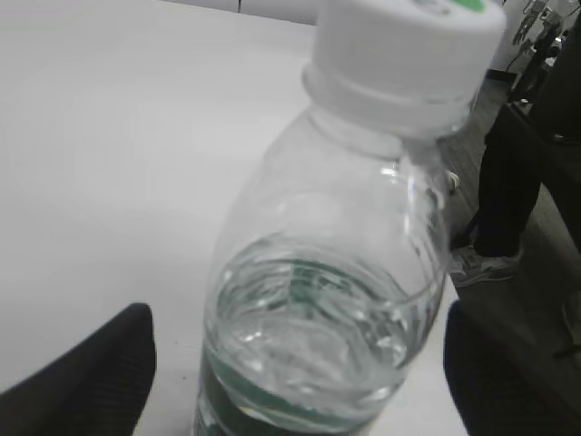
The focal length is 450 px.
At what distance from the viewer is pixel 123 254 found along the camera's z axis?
258mm

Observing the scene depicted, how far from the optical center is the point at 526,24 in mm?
2327

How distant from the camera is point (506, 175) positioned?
3.696 ft

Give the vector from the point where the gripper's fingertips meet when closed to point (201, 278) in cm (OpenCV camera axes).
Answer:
(-5.3, 0.7, 13.4)

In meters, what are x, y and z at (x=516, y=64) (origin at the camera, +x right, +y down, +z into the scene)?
(1.268, -0.774, 2.525)

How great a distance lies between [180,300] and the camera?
240 mm

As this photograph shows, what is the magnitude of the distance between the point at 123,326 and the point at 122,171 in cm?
23.8

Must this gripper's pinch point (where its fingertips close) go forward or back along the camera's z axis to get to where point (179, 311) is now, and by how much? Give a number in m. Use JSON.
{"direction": "forward", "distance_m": 0.114}

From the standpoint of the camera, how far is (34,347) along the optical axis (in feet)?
0.673

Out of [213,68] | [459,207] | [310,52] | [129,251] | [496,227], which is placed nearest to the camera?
[129,251]

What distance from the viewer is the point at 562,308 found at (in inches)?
50.49

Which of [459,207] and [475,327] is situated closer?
[475,327]

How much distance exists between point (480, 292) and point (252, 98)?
3.519ft

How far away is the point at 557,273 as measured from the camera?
140.6 cm

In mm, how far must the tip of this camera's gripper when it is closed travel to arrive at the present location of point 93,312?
147

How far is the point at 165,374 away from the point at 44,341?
0.059 metres

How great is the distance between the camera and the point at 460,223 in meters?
1.466

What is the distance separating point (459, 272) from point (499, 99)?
5.224 feet

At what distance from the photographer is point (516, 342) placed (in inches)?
3.76

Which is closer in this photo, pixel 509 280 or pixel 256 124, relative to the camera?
pixel 256 124

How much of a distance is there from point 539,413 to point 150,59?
1.594 feet

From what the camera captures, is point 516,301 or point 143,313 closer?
point 143,313

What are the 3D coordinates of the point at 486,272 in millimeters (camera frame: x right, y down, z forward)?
(551, 197, 1268)

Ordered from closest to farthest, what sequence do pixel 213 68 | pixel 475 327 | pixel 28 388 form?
pixel 28 388 < pixel 475 327 < pixel 213 68

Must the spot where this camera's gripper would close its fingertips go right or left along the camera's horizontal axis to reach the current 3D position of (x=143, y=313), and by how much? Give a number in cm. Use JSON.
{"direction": "left", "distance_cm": 3.9}

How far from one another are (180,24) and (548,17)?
2168 mm

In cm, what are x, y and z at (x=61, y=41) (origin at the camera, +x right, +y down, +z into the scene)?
(-24.3, -17.2, 47.9)
